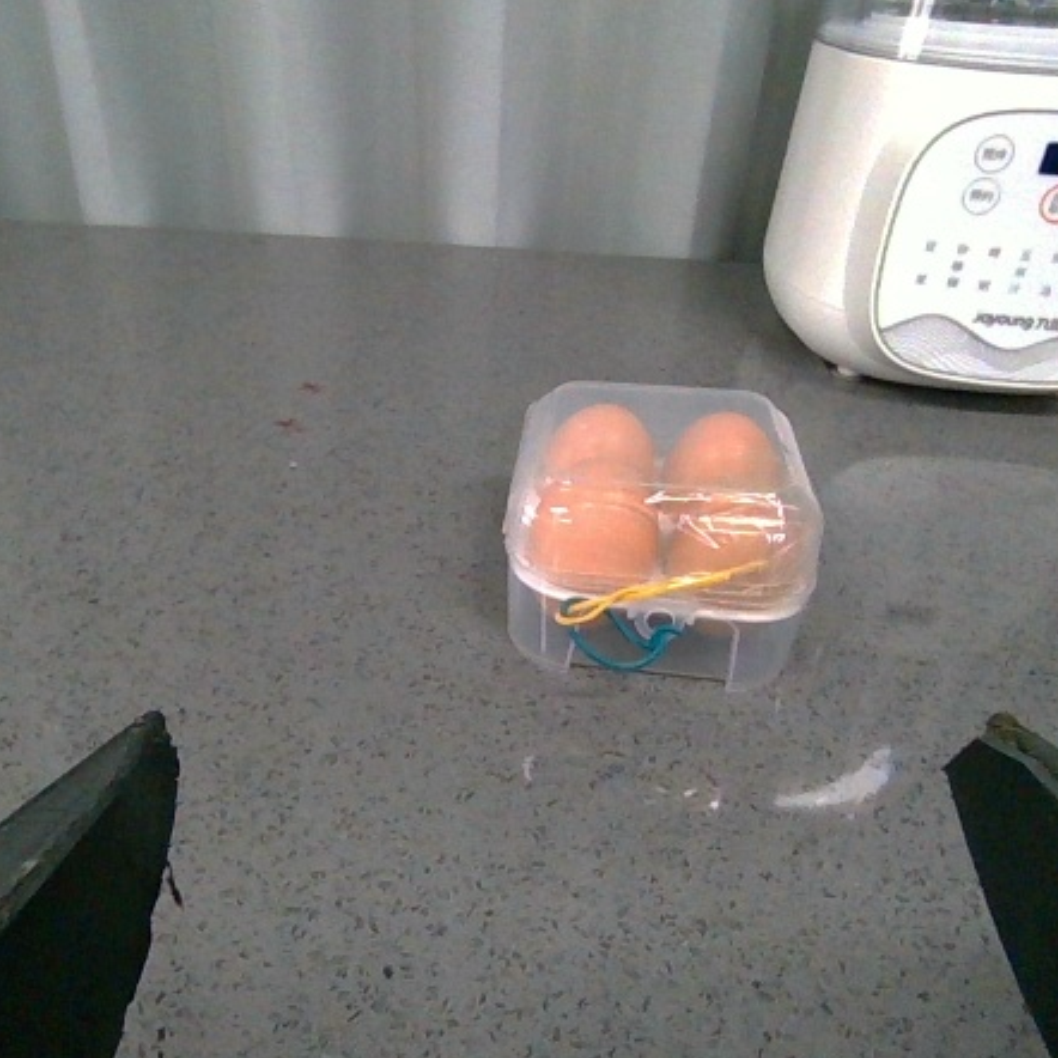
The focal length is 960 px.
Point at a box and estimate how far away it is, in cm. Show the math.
Pixel: (664, 515)
Endpoints: (509, 514), (818, 548)
Size in the image = sqrt((818 - 509)**2 + (548 - 514)**2) = 311 px
Real size ~ 9.7 cm
Depth = focal length * real size / size in the image = 960 * 9.7 / 311 = 29.9 cm
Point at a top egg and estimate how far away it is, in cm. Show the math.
Pixel: (602, 436)
Endpoints: (555, 437), (653, 443)
Size in the image = sqrt((653 - 555)**2 + (443 - 437)**2) = 98 px
Real size ~ 3.4 cm
Depth = focal length * real size / size in the image = 960 * 3.4 / 98 = 33.3 cm
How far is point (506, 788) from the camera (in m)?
0.27
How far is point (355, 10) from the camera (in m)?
0.67
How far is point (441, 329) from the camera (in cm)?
59.0
